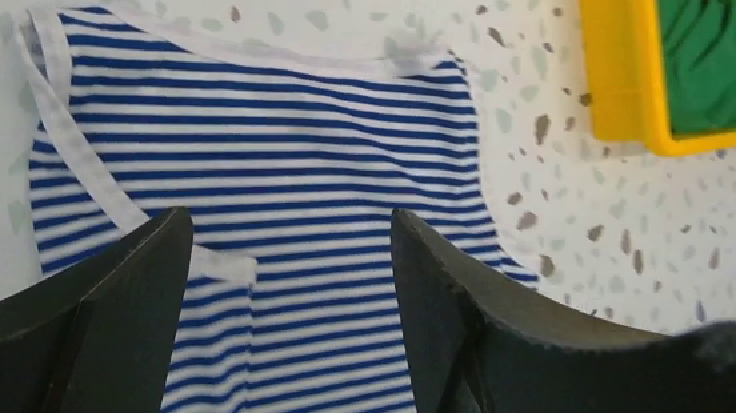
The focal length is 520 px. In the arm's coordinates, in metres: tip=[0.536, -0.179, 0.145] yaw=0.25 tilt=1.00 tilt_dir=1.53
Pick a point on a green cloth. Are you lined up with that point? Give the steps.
Green cloth: pixel (695, 35)
Spot straight below the gripper: (189, 200)
Offset right in the image: about 0.411 m
Offset up in the image: about 0.134 m
Image right, in the arm's axes = (cos(yaw), sin(yaw)) = (cos(0.25), sin(0.25)) = (0.969, 0.247)
Image up, in the arm's axes = (-sin(yaw), cos(yaw)) = (-0.247, 0.969)
Move = offset right * image right + offset up * image up = 0.411 * (0.969, 0.247) + 0.134 * (-0.247, 0.969) = (0.365, 0.231) m
Target = tip + move = (0.536, -0.179) + (0.365, 0.231) = (0.901, 0.052) m
Length of the move = sqrt(0.365^2 + 0.231^2) = 0.432 m
Lined up (within 0.02 m)? 0.432 >= 0.02, so no
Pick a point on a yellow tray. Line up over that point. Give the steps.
Yellow tray: pixel (610, 8)
Spot straight below the gripper: (189, 200)
Offset right in the image: about 0.303 m
Offset up in the image: about 0.141 m
Image right, in the arm's axes = (cos(yaw), sin(yaw)) = (cos(0.25), sin(0.25)) = (0.969, 0.247)
Image up, in the arm's axes = (-sin(yaw), cos(yaw)) = (-0.247, 0.969)
Move = offset right * image right + offset up * image up = 0.303 * (0.969, 0.247) + 0.141 * (-0.247, 0.969) = (0.259, 0.211) m
Target = tip + move = (0.536, -0.179) + (0.259, 0.211) = (0.795, 0.032) m
Length of the move = sqrt(0.259^2 + 0.211^2) = 0.334 m
Lined up before the move (within 0.02 m)? 0.334 >= 0.02, so no
